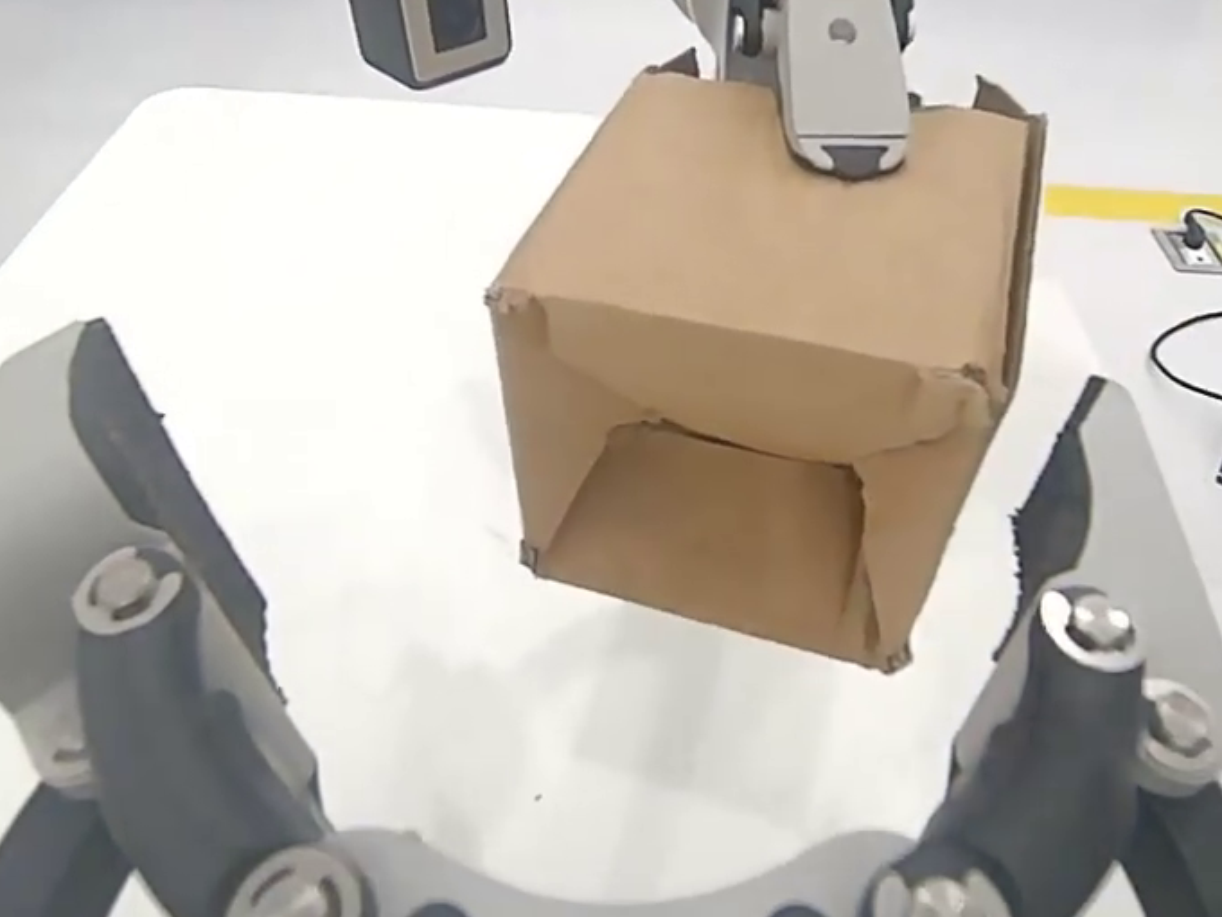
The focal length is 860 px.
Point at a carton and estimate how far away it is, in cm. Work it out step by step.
Position in the image: (757, 369)
Endpoints: (509, 262), (1008, 397)
Size in pixels = √((1008 - 509)² + (397 - 262)²) = 517 px
Actual size ≈ 7.6 cm
Distance = focal length · actual size / size in pixels = 860 · 7.6 / 517 = 12.6 cm
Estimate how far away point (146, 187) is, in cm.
51.2
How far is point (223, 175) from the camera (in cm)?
52.5
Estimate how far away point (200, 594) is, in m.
0.079
